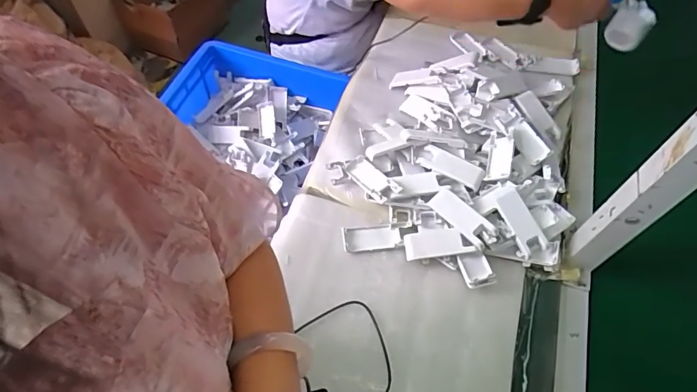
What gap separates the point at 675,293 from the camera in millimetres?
683

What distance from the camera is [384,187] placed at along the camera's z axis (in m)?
0.65

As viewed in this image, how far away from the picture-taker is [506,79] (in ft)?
2.53

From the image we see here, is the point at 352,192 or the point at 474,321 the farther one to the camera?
the point at 352,192

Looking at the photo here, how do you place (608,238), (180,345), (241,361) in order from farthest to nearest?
1. (608,238)
2. (241,361)
3. (180,345)

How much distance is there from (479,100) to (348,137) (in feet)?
0.76

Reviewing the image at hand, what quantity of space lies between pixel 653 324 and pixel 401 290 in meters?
0.40

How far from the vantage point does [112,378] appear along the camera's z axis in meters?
0.22

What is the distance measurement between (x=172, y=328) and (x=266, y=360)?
0.331ft

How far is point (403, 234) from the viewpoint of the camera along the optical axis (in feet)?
2.12

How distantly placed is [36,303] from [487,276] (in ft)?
1.75

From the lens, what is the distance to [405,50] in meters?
0.90

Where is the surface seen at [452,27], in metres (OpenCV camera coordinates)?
(0.218, -0.353, 0.916)

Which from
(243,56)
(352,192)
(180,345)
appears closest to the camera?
(180,345)

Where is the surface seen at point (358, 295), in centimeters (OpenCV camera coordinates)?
(1.3, 13.8, 60.4)

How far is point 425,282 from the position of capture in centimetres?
62.2

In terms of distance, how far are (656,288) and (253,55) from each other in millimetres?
831

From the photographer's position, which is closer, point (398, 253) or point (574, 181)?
point (398, 253)

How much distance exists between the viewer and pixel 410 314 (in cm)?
59.8

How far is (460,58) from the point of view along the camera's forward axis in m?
0.79

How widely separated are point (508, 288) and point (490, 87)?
1.125 ft

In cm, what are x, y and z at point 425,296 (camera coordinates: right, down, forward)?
(10.9, 14.1, 61.2)

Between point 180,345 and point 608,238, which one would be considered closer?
point 180,345
